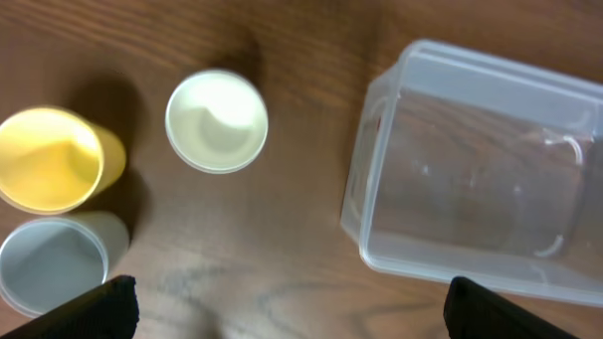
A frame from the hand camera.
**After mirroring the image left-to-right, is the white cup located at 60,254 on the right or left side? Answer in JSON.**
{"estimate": "right"}

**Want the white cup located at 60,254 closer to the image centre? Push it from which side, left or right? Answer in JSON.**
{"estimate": "left"}

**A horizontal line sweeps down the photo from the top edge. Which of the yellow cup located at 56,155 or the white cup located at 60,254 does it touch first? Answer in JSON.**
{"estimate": "the yellow cup"}

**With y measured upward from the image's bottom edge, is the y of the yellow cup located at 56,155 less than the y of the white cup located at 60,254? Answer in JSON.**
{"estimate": "no"}

